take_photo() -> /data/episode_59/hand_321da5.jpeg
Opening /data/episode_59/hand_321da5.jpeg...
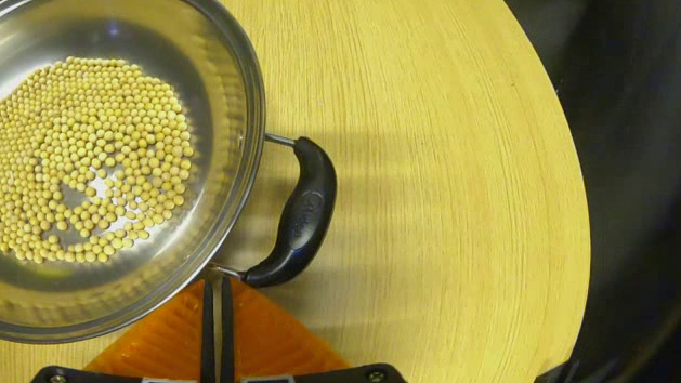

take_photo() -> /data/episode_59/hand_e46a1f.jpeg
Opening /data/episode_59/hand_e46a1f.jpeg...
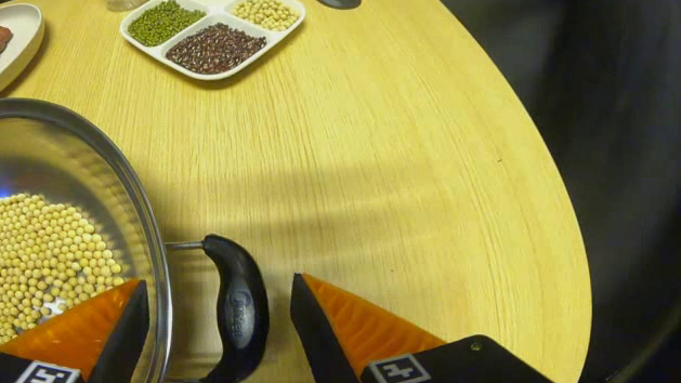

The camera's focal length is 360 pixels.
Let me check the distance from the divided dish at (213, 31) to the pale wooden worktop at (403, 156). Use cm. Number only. 21
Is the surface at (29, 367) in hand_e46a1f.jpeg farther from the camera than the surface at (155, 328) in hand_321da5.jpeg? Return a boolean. False
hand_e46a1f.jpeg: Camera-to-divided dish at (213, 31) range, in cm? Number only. 27
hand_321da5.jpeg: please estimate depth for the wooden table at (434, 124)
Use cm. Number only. 27
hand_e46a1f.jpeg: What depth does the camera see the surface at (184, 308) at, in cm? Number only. 18
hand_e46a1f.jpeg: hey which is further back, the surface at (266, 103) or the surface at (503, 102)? surface at (503, 102)
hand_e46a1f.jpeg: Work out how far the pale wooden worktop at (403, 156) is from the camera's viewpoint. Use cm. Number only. 26
